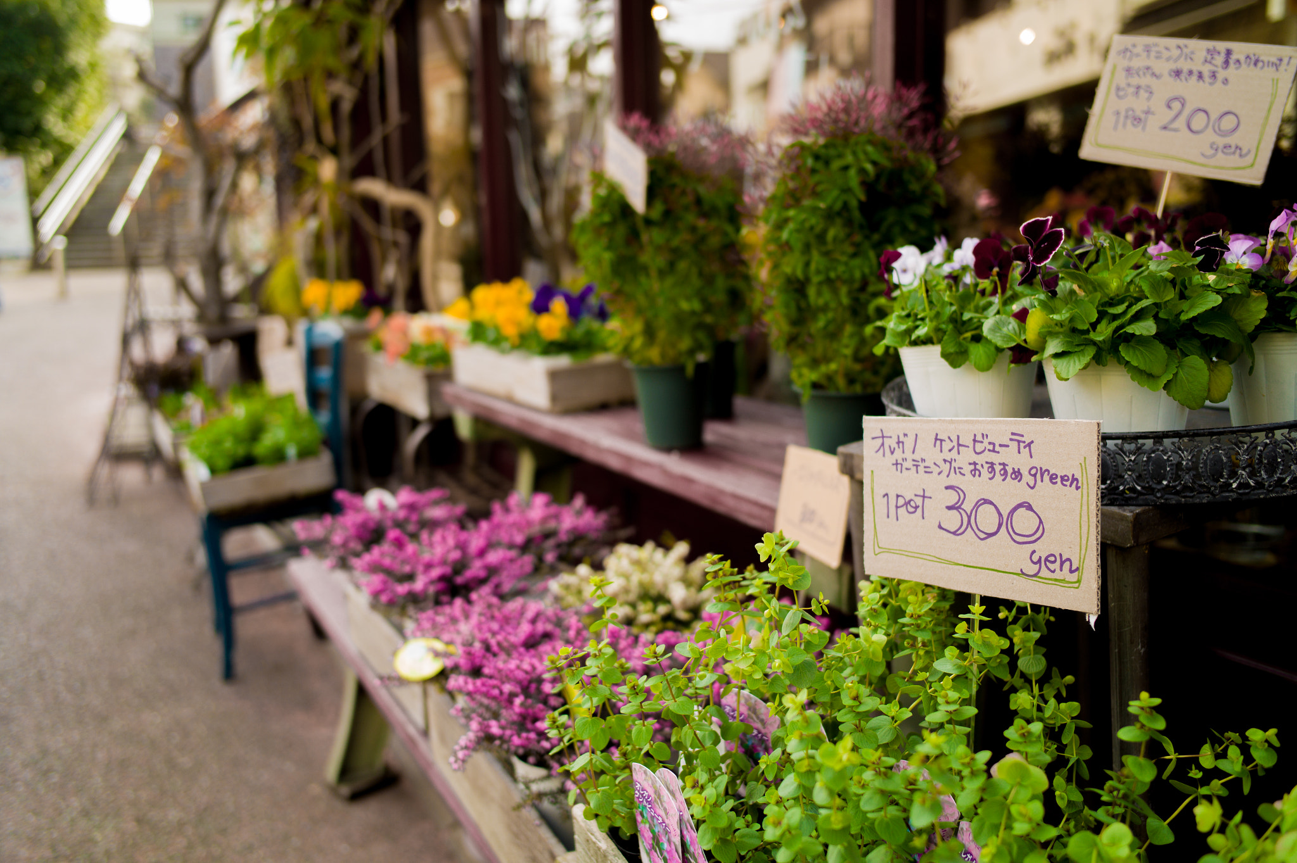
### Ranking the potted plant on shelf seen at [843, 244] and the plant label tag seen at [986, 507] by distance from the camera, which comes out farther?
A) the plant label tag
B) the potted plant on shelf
B) the potted plant on shelf

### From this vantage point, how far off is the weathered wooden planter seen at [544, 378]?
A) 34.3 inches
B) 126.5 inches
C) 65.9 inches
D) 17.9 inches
C) 65.9 inches

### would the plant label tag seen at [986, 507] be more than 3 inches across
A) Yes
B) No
A) Yes

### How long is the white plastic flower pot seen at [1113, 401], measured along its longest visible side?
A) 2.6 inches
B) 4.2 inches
B) 4.2 inches

